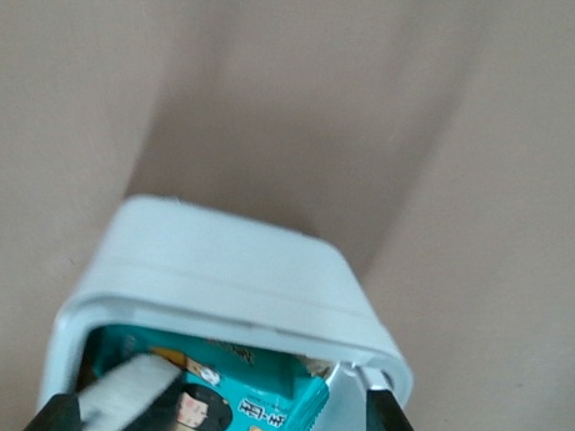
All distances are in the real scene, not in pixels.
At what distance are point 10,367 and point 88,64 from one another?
211mm

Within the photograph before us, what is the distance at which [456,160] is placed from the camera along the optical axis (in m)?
0.295

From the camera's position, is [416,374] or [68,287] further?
[416,374]

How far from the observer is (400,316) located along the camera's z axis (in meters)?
0.340

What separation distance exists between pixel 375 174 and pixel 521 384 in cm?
22.4

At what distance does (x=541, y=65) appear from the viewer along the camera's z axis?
277 millimetres

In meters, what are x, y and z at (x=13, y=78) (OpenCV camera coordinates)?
(-0.141, -0.071, 0.239)

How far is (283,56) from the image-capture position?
25.6cm

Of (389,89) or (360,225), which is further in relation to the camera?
(360,225)

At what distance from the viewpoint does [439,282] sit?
332mm

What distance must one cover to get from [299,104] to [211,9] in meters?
0.067

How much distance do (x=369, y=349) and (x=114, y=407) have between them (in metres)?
0.106

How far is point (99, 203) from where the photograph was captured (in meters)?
0.274

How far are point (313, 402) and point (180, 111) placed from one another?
16.4 centimetres

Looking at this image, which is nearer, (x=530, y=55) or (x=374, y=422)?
(x=374, y=422)

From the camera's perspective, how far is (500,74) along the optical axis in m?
0.276

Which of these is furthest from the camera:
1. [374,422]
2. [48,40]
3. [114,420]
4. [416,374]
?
[416,374]

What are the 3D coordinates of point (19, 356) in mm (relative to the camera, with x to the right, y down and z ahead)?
(-179, 94, 309)

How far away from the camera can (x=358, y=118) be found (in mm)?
275

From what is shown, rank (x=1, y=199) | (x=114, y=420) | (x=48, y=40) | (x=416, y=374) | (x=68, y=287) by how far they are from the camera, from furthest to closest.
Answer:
(x=416, y=374), (x=68, y=287), (x=1, y=199), (x=48, y=40), (x=114, y=420)

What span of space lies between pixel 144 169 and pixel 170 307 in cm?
11.2

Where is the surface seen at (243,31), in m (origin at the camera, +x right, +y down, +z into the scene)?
(-0.023, -0.094, 0.247)

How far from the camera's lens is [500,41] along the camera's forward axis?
26.8cm
